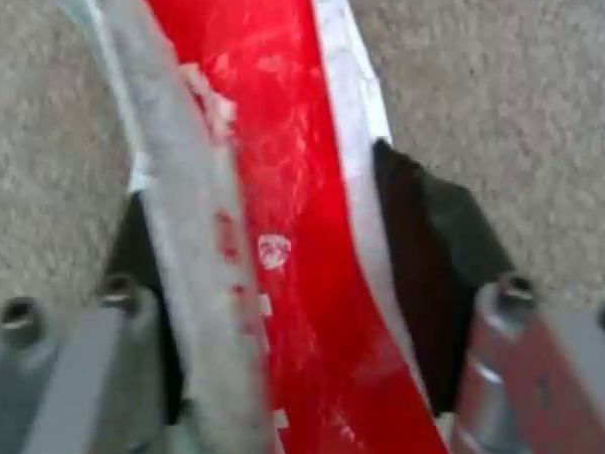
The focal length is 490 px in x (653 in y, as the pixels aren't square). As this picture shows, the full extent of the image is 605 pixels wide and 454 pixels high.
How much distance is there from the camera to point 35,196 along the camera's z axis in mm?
123

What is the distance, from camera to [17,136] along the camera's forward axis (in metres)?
0.125

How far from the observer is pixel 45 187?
0.124 meters

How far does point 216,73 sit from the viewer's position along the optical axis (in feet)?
0.371

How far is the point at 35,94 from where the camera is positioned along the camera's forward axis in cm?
12.7

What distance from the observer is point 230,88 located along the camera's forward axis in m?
0.113

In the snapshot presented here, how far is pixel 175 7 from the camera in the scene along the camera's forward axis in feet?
0.371

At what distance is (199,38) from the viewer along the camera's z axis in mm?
114
